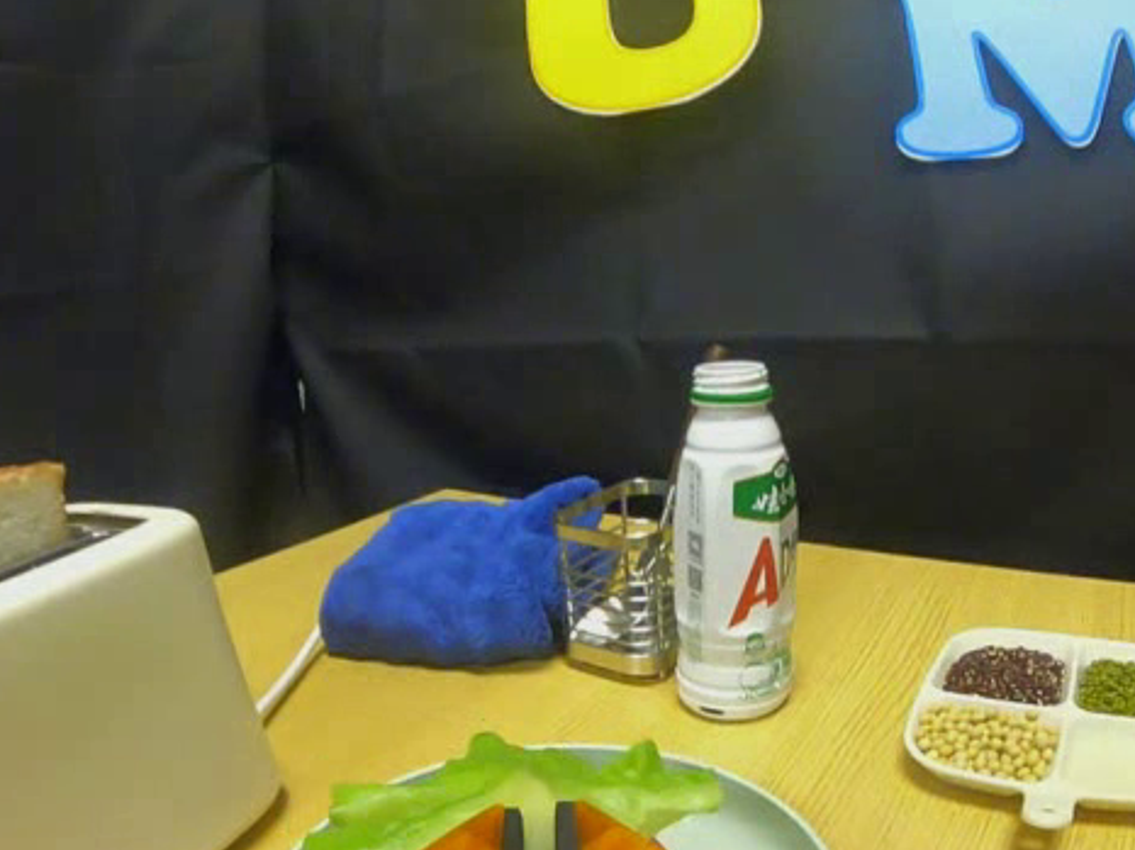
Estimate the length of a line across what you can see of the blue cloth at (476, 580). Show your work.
Real size ≈ 16.0 cm
Edge pixels: (321, 605), (562, 567)
Size in pixels = √((562 − 321)² + (605 − 567)²) = 244 px
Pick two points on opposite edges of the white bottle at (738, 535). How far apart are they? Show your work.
Real size ≈ 6.3 cm
Edge pixels: (671, 535), (797, 535)
Size in pixels = 797 − 671 = 126 px
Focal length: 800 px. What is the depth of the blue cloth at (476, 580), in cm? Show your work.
Distance = focal length × real size ÷ size in pixels = 800 × 16.0 ÷ 244 = 52.5 cm
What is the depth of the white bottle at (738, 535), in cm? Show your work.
Distance = focal length × real size ÷ size in pixels = 800 × 6.3 ÷ 126 = 40.0 cm
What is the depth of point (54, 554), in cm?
28.1
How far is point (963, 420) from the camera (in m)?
0.612
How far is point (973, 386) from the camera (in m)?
0.598
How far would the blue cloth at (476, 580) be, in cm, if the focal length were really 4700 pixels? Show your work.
Distance = focal length × real size ÷ size in pixels = 4700 × 16.0 ÷ 244 = 308.2 cm
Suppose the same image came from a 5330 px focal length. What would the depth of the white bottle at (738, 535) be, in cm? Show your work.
Distance = focal length × real size ÷ size in pixels = 5330 × 6.3 ÷ 126 = 266.5 cm
